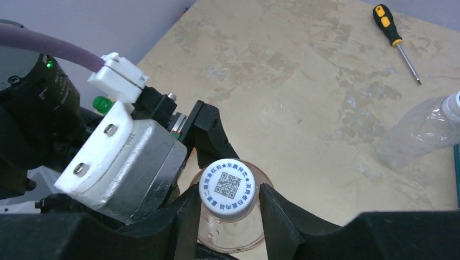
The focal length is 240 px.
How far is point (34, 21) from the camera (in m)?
0.48
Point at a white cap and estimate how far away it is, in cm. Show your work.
Position in the image: (227, 182)
Endpoints: (227, 158), (227, 220)
Size in the image = 220 - 158 = 62 px
True size ≈ 3.1 cm
Distance = focal length * true size / size in the image = 240 * 3.1 / 62 = 12.0 cm
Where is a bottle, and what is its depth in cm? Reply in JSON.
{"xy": [425, 132], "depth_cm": 27.6}
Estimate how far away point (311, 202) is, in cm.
42.6
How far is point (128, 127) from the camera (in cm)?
10.1
